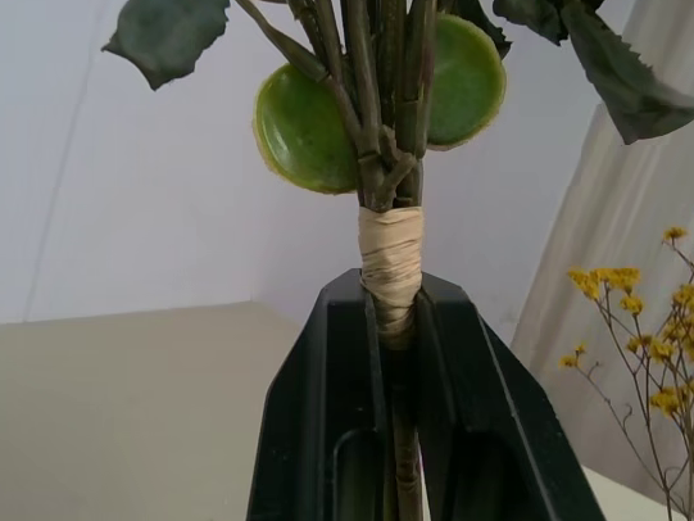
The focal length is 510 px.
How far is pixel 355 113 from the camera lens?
0.275 feet

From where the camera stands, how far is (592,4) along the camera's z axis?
9.9 cm

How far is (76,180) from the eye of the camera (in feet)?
1.737

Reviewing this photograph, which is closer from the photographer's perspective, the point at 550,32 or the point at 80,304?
the point at 550,32

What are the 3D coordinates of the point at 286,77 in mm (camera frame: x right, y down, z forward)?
(-11, -32, 89)

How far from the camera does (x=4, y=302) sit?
1.679ft

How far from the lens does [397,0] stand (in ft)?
0.264

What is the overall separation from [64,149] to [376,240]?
1.730 ft

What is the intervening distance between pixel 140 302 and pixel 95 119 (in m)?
0.253

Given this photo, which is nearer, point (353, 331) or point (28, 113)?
point (353, 331)

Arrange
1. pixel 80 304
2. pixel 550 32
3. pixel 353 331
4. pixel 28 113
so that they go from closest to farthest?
1. pixel 353 331
2. pixel 550 32
3. pixel 28 113
4. pixel 80 304

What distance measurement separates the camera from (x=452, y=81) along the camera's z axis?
86 millimetres

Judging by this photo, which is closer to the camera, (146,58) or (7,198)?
(146,58)

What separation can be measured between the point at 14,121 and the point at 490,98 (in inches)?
19.99

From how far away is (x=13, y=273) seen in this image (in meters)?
0.508

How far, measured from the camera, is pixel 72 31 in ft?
1.543

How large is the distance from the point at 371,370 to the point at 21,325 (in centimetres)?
59.7

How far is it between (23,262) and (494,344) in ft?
1.858

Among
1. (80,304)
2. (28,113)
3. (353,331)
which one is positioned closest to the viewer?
(353,331)

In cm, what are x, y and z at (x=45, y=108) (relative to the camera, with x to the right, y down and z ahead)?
(-29.1, -14.7, 47.6)

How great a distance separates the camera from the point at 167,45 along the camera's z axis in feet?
0.295

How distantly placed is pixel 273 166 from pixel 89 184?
53.2 centimetres

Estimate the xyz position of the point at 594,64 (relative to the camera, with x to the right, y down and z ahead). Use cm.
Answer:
(4.8, -3.8, 9.8)
